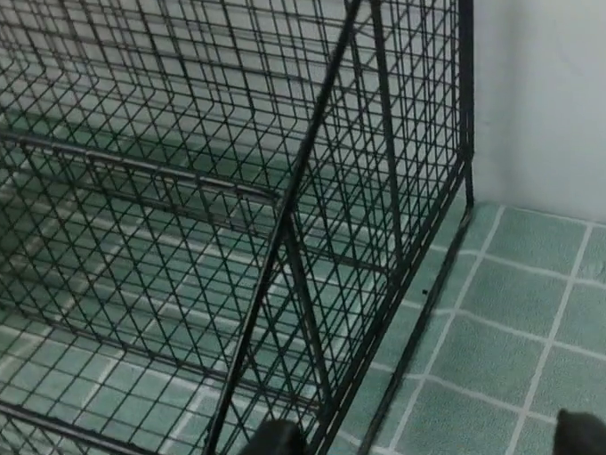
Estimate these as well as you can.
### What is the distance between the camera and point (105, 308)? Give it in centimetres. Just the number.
43.0

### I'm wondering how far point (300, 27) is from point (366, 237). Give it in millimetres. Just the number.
116

